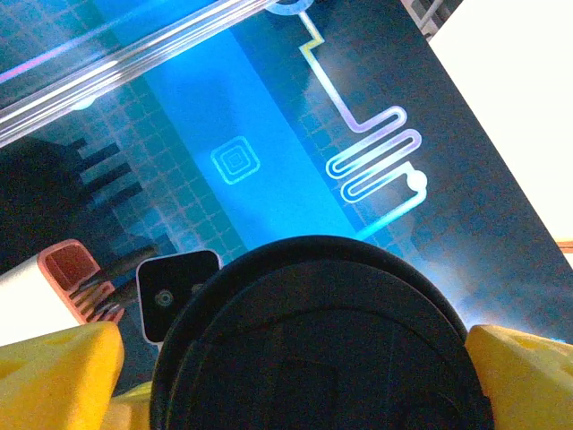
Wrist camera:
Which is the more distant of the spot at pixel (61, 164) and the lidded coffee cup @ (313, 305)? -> spot at pixel (61, 164)
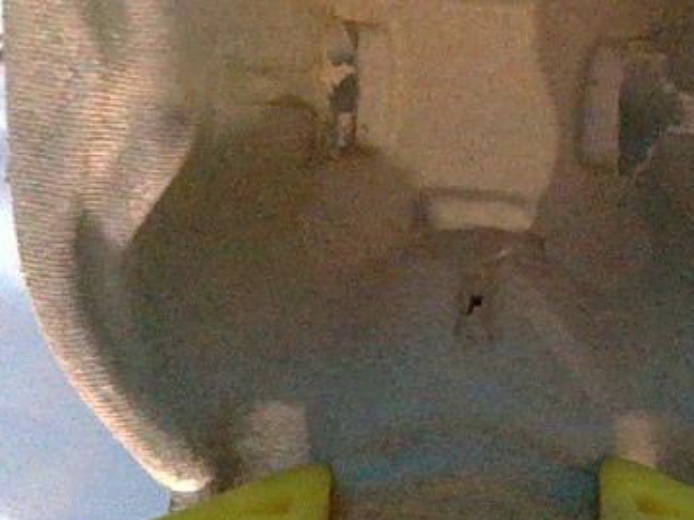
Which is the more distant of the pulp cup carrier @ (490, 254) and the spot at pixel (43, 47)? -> pulp cup carrier @ (490, 254)
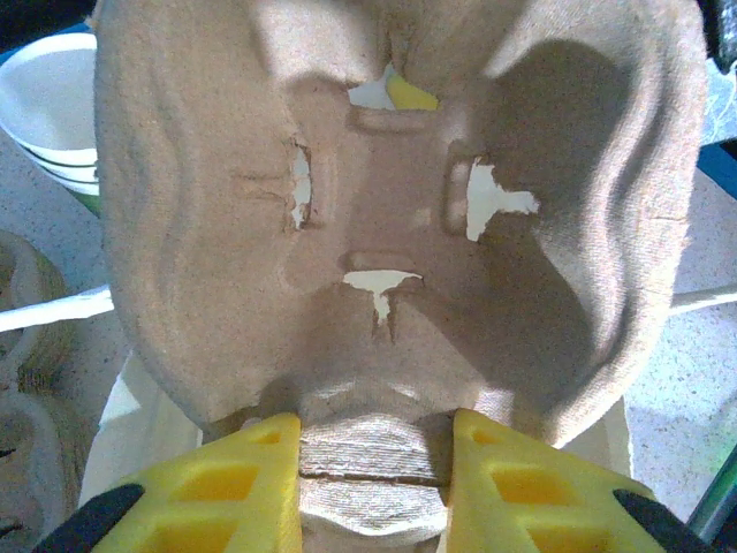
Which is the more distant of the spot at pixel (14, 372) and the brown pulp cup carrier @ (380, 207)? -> spot at pixel (14, 372)
